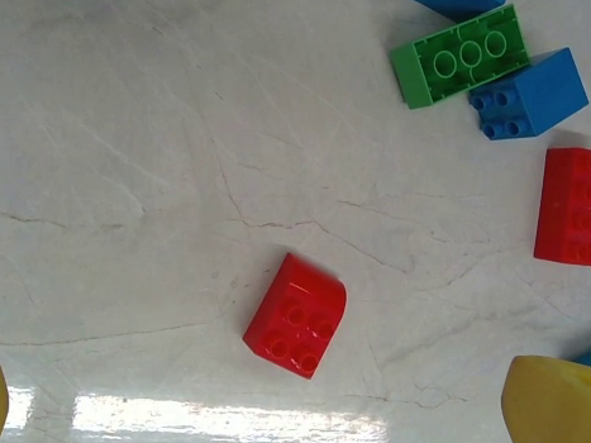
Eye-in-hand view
I want to add a text label beside the green brick at 473,53 on its side facing the gripper. Should it go to the left or right of the green brick at 473,53?
left
From the camera's view, which side of the green brick at 473,53 faces away from the red lego at 290,332, left or right, so a sideways reach there won't hit the red lego at 290,332?
right
Treating the picture as a map oriented with north at the top, which is further south: the red lego at 290,332 or the green brick at 473,53?
the red lego
In image coordinates where y increases downward, which object has the smaller y value: the red lego at 290,332 or the green brick at 473,53?
the green brick
